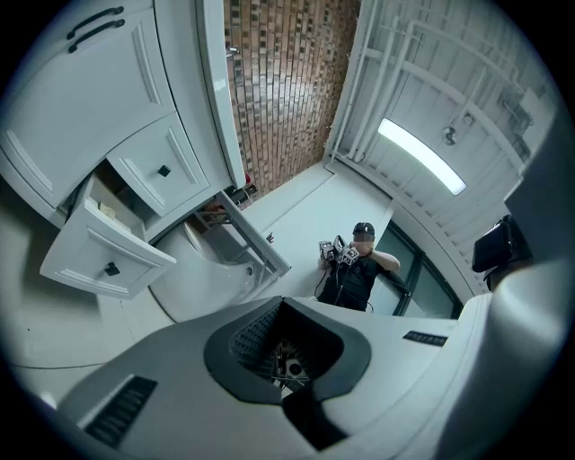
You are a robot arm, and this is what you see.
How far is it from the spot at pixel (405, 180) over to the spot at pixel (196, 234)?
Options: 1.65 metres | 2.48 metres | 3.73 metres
2.48 metres
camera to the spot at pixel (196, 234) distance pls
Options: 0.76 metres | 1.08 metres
0.76 metres
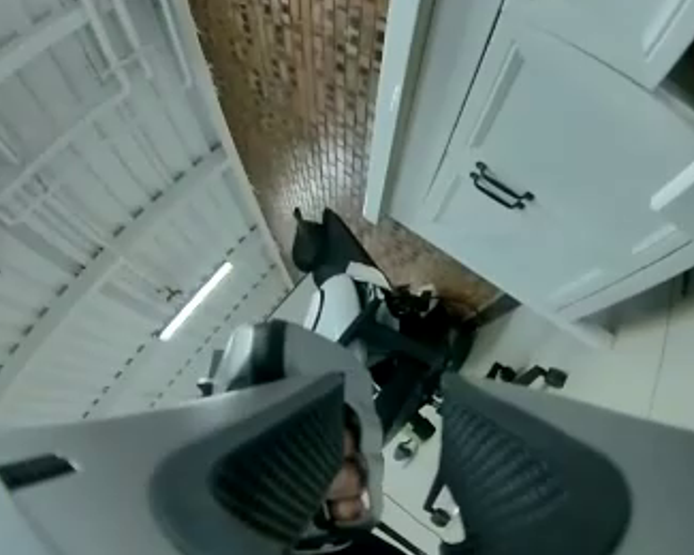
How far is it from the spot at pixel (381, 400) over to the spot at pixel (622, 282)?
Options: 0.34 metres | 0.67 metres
0.67 metres
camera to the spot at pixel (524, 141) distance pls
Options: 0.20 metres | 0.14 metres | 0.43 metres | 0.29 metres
0.43 metres
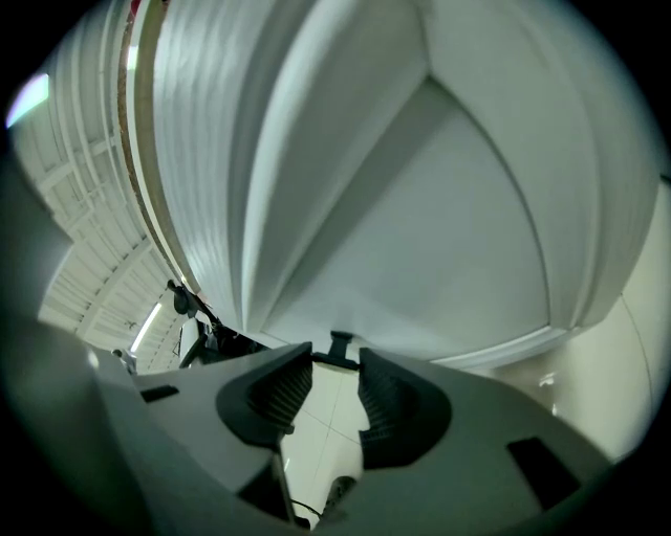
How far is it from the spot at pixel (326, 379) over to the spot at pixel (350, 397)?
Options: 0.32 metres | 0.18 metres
0.18 metres
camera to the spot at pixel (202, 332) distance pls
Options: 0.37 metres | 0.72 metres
0.72 metres
